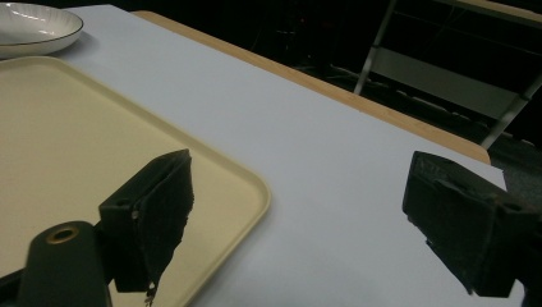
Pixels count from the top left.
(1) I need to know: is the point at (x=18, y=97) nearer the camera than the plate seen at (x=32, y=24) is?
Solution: yep
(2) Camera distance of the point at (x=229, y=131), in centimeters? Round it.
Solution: Approximately 33 centimeters.
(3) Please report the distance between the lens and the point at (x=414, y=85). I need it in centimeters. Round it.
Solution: Maybe 158 centimeters.
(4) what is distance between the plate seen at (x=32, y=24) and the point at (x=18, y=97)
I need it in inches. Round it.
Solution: I get 9 inches.
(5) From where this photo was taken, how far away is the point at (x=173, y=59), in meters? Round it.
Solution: Close to 0.46 meters.
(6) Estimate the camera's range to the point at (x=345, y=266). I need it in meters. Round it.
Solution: I'd say 0.22 meters.
